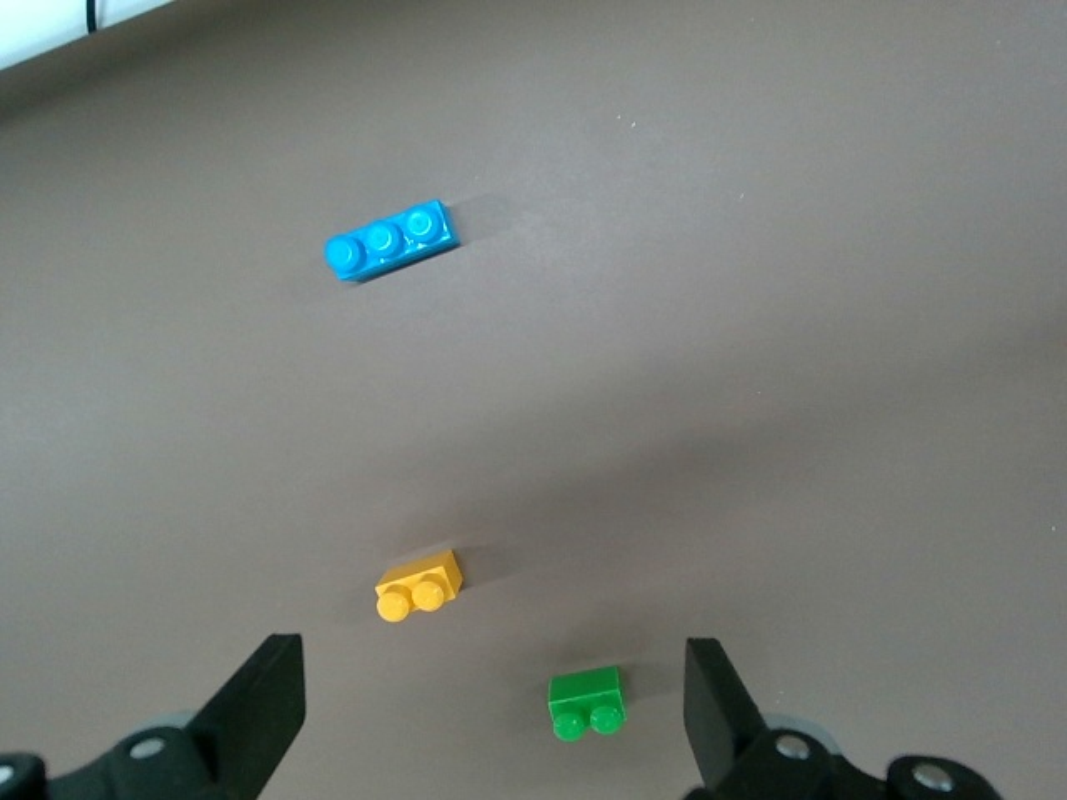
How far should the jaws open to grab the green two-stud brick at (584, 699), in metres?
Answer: about 0.064 metres
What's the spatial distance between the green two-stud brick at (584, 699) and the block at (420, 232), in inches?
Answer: about 16.0 inches
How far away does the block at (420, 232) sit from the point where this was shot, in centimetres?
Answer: about 47.8 centimetres
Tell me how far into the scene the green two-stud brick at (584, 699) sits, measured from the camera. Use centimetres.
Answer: about 54.9 centimetres
